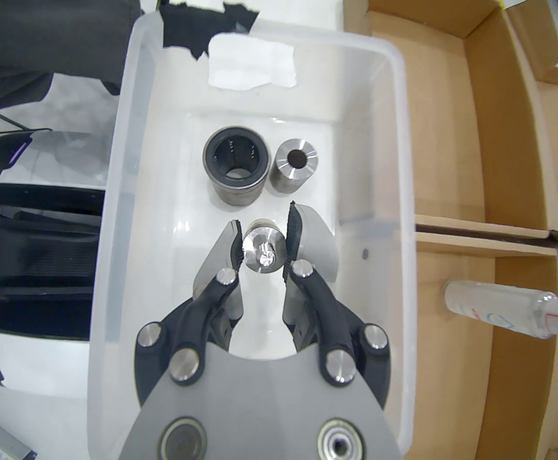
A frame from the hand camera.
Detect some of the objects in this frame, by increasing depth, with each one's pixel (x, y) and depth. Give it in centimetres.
black and silver bearing: [236, 160]; 20.1 cm
clear plastic bin: [163, 215]; 21.2 cm

